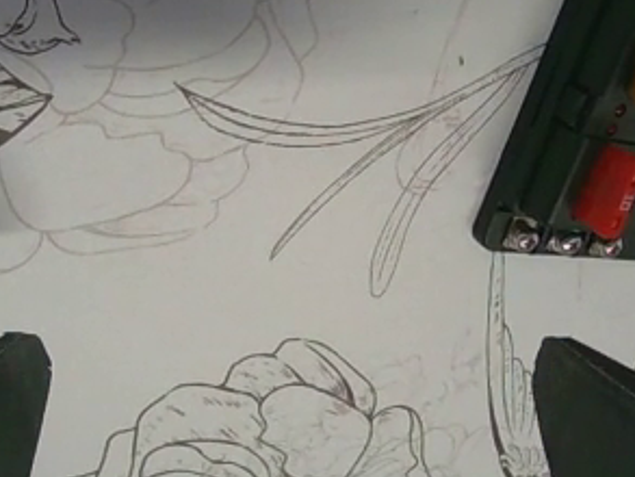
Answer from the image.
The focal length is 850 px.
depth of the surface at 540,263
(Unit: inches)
The surface at 540,263 lies at roughly 9.3 inches from the camera.

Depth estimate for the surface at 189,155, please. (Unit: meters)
In this image, the depth of the surface at 189,155 is roughly 0.176 meters.

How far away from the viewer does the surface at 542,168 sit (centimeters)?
From the lens, the surface at 542,168 is about 20.1 centimeters away.

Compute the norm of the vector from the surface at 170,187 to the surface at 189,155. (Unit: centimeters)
Measured in 3D, the distance from the surface at 170,187 to the surface at 189,155 is 0.8 centimeters.

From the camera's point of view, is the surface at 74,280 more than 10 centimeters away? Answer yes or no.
yes

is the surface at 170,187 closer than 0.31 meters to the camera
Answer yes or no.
yes

